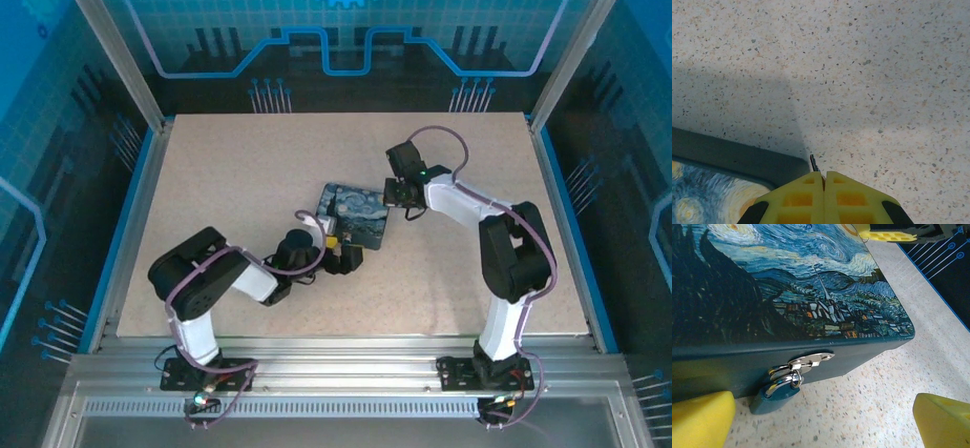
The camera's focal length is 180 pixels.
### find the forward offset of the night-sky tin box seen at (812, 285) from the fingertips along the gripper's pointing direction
Still 2.2cm.

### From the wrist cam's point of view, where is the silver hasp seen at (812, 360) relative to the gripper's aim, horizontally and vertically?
I'd say 0.5cm left and 2.6cm up.

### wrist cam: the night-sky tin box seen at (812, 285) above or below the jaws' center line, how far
Estimate: 5.5cm up.

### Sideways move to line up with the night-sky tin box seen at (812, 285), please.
Probably 0.6cm left.

